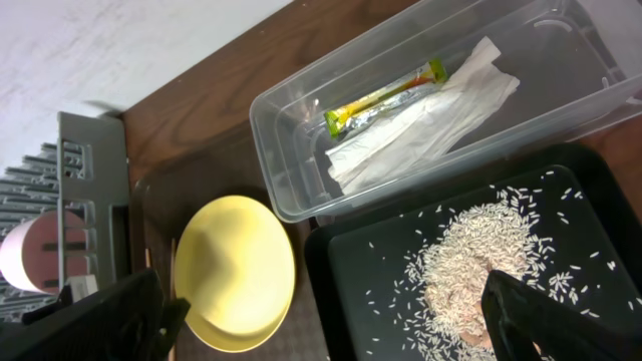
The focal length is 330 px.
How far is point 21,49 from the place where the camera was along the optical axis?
417 millimetres

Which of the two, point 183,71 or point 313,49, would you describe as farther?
point 183,71

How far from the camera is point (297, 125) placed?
0.391m

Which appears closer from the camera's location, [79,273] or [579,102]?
[579,102]

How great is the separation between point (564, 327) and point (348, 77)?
1.064 feet

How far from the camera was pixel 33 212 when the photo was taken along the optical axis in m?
0.520

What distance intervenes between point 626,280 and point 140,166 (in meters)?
0.616

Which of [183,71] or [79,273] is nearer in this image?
[79,273]

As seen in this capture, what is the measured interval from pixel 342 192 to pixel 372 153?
0.054 metres

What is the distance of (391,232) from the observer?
346mm

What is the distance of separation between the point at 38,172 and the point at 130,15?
31.6cm

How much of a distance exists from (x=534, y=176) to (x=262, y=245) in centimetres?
30.2

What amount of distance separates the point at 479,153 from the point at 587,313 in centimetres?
15.6

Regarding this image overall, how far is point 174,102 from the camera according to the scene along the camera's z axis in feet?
1.725

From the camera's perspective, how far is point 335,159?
1.177ft

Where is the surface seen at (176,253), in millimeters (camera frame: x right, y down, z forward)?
(-204, 106, 464)

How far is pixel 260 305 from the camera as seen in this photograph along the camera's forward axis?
392 millimetres

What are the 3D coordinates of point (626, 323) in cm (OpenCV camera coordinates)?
(24.4, 11.4, 25.7)

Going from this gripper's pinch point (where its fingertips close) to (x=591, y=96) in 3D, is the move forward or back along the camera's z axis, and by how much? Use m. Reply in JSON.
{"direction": "forward", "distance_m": 0.133}

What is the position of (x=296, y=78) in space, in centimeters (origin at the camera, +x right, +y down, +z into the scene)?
(-2.2, -10.0, 32.5)

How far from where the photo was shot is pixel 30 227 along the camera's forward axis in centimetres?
42.2

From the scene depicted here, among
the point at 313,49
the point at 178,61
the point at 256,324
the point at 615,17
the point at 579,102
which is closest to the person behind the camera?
the point at 579,102

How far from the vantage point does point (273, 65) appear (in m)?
0.451

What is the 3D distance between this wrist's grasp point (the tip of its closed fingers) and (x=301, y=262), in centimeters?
29.3

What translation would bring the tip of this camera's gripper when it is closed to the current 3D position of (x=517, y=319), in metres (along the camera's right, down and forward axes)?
(0.052, 0.001, -0.012)

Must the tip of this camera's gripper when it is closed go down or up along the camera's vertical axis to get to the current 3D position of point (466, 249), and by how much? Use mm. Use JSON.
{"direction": "down", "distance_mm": 32}

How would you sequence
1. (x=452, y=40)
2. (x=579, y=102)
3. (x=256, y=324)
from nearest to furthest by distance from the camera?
(x=579, y=102) → (x=452, y=40) → (x=256, y=324)
